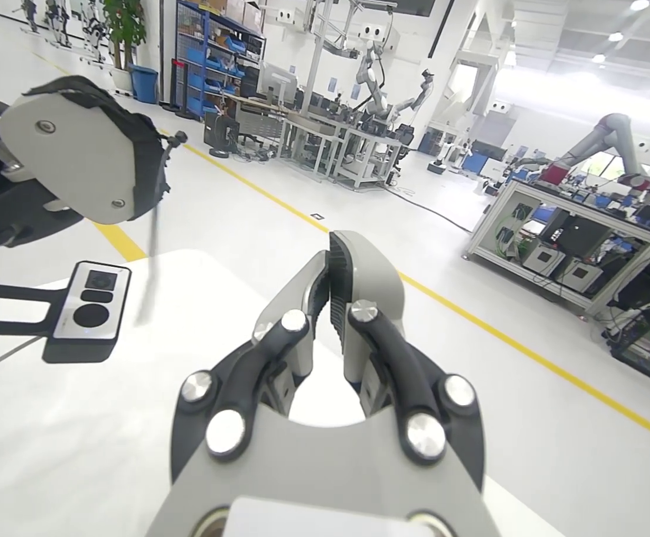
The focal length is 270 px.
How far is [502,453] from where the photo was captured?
121.2cm

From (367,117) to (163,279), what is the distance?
13.455 feet

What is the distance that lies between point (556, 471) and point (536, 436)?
5.60 inches

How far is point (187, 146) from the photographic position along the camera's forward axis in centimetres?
342.3

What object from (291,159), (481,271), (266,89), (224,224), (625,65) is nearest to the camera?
(224,224)

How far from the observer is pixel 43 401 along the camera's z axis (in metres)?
0.321

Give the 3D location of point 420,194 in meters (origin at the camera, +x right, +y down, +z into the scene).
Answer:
(1.895, -1.496, 5.051)

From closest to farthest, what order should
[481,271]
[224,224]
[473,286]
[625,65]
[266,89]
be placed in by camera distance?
1. [224,224]
2. [473,286]
3. [481,271]
4. [266,89]
5. [625,65]

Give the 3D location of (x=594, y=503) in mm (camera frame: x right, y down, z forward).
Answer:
(1110, 959, 1132)

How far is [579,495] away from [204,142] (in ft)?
15.736

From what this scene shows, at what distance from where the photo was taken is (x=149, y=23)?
4.209 meters

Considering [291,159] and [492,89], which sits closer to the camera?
[291,159]

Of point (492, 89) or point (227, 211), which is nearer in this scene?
point (227, 211)

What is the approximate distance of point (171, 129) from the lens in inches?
148.38

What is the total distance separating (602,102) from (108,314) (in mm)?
8763

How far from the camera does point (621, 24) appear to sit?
484.8cm

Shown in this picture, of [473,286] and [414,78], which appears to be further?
[414,78]

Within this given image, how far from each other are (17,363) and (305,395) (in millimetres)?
374

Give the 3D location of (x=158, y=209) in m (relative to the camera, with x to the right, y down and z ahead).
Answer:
(-1.286, -0.467, 2.004)

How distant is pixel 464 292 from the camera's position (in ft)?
7.614

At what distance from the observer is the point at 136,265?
0.539m

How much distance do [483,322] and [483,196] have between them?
19.298 ft

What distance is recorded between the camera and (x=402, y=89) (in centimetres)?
665.2
